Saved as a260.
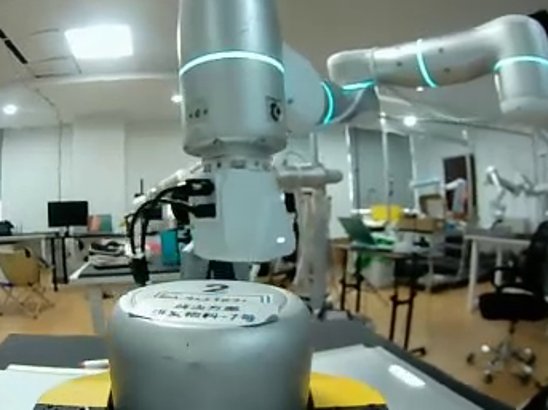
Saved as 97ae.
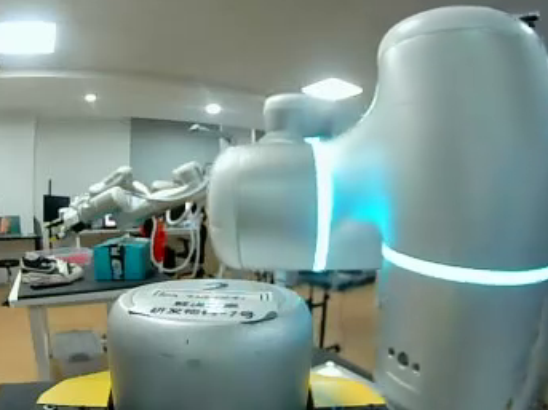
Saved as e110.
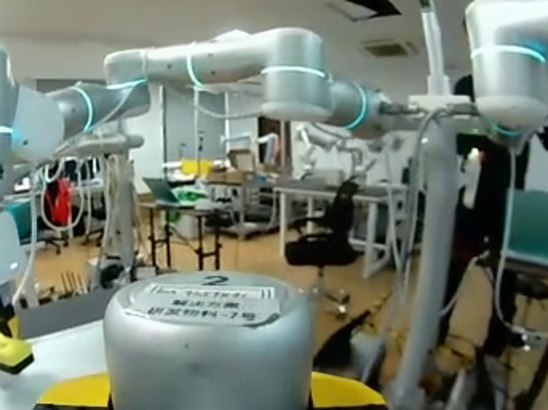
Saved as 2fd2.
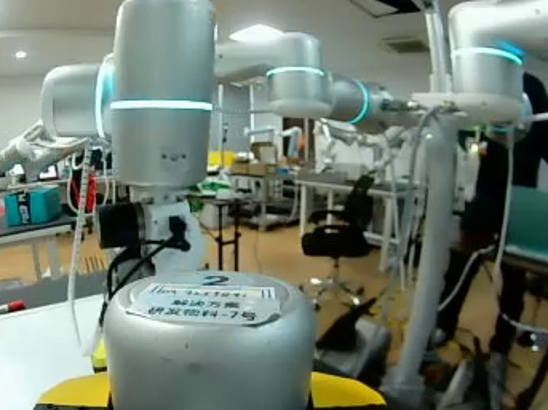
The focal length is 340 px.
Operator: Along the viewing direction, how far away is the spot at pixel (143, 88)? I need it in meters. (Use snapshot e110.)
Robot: Looks like 0.69 metres.
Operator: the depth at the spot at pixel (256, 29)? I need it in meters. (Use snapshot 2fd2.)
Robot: 3.81 metres.
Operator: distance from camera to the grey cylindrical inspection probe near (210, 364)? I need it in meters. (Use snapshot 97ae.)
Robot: The grey cylindrical inspection probe near (210, 364) sits about 0.06 metres away.
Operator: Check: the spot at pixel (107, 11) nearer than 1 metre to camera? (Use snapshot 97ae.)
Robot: No
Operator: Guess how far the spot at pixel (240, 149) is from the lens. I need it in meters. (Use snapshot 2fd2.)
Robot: That's 5.29 metres.
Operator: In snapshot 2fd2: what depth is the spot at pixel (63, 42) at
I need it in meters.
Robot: That's 3.21 metres.
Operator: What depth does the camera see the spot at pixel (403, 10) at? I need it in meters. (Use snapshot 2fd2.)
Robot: Looks like 2.95 metres.
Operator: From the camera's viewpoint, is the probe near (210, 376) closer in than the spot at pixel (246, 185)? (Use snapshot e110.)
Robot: Yes
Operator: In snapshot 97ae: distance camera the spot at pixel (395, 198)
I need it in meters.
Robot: Depth: 0.15 metres.
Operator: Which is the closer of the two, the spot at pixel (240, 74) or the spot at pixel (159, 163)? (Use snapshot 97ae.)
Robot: Going with the spot at pixel (240, 74).
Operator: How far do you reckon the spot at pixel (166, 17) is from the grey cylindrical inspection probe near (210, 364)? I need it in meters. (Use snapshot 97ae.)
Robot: About 2.97 metres.
